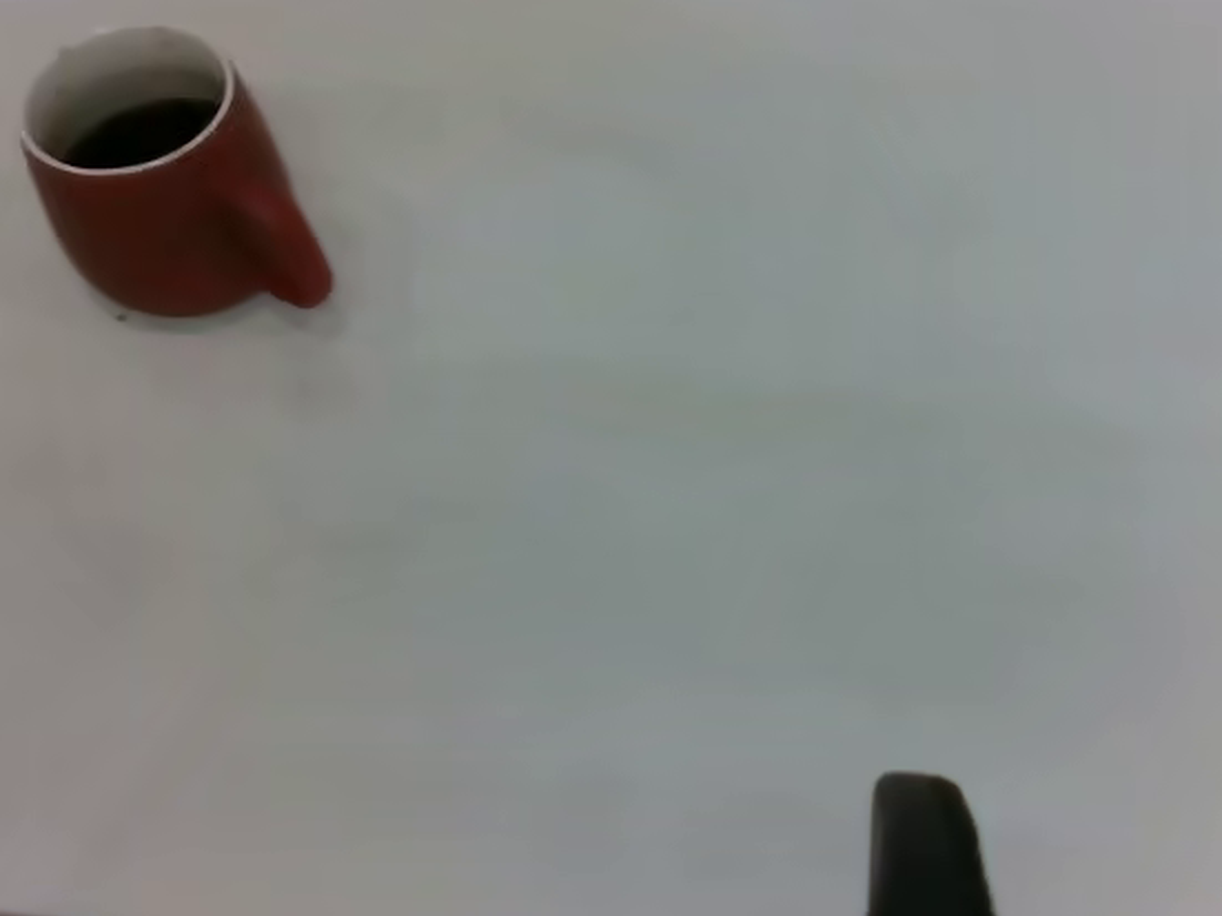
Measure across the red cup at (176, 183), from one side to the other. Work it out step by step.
Actual size: about 9.4 cm
Edge pixels: (56, 237), (273, 141)
Size in the image = sqrt((273 - 56)^2 + (237 - 141)^2) = 237 px
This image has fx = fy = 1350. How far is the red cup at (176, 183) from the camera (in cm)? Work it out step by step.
Distance = focal length * actual size / size in the image = 1350 * 9.4 / 237 = 53.5 cm
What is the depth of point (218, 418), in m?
0.56
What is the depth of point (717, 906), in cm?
47.2
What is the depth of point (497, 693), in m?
0.51
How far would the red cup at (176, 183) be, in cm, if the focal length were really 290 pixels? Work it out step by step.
Distance = focal length * actual size / size in the image = 290 * 9.4 / 237 = 11.5 cm
